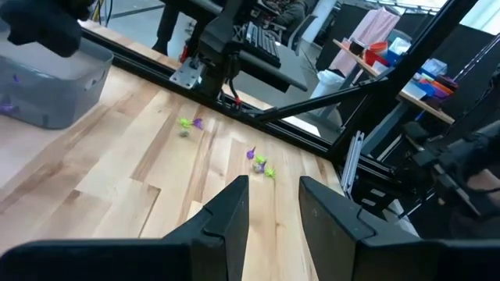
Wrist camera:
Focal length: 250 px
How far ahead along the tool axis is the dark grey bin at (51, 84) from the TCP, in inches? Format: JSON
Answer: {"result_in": 7.9}
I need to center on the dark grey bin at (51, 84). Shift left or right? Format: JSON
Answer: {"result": "left"}
